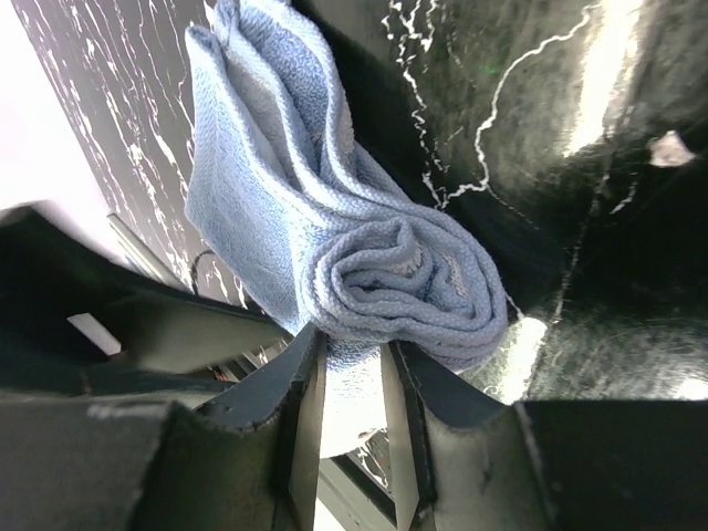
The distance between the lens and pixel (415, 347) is 11.3 centimetres.
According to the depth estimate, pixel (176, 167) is 29.4 centimetres from the camera.
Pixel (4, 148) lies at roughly 51.7 centimetres from the camera.
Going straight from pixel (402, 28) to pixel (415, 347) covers 8.1 centimetres.
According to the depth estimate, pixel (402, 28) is 10.9 centimetres from the camera.
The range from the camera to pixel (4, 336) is 13.3 centimetres.
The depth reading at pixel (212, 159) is 18.2 centimetres.
